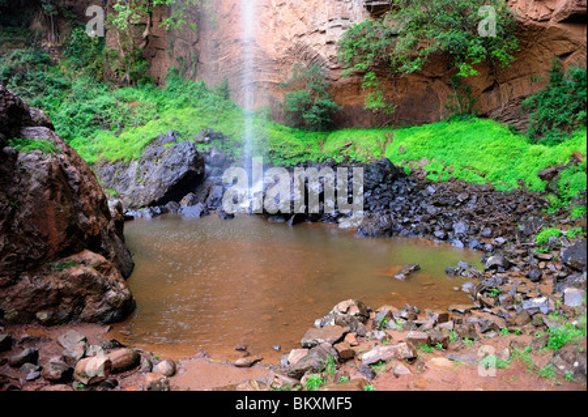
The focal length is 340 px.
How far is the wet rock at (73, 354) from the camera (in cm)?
405.3
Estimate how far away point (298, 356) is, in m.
4.35
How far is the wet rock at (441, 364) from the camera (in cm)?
372.9
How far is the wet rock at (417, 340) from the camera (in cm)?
423.4
